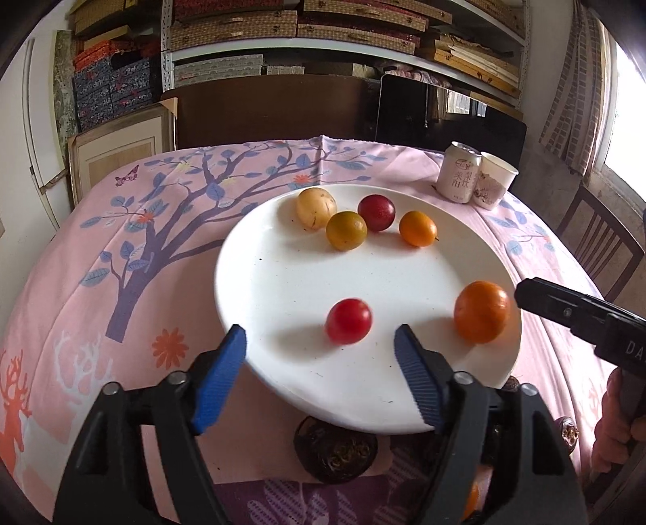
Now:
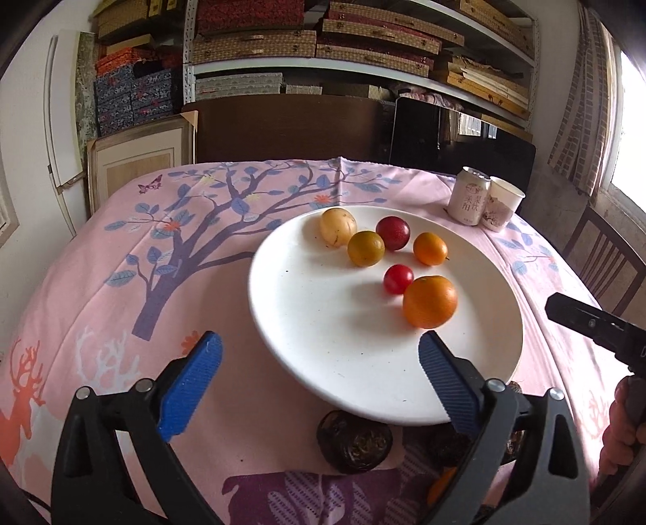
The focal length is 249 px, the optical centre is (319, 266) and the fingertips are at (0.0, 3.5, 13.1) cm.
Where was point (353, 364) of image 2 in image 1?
[332, 362]
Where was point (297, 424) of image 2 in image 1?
[273, 429]
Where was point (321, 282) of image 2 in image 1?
[298, 269]
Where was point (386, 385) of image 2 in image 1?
[370, 384]
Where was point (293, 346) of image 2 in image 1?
[266, 342]
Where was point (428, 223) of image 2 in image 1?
[415, 200]
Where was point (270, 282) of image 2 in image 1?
[241, 272]
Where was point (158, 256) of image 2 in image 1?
[131, 250]
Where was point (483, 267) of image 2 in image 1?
[475, 247]
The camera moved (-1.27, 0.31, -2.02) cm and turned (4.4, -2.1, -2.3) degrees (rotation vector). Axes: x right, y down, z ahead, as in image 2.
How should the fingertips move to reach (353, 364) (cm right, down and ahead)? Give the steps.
Same point in image 1: (332, 362)
Lens distortion: too large to triangulate
Depth by eye ~ 16.8 cm
Right of the camera ~ 2.4 cm
Down from the camera ~ 7.1 cm
Offset = (right, down, depth) - fingertips = (2.4, 7.1, 16.8) - (0.0, 3.5, 13.1) = (2.4, 3.6, 3.7) cm
Between the fingers? no
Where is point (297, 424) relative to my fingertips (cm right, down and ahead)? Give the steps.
Same point in image 1: (273, 429)
Lens distortion: too large to triangulate
Depth by eye ~ 13.9 cm
Right of the camera ~ -1.5 cm
Down from the camera ~ 10.4 cm
Offset = (right, down, depth) - fingertips = (-1.5, 10.4, 13.9) - (0.0, 3.5, 13.1) = (-1.5, 6.9, 0.8) cm
Between the fingers? no
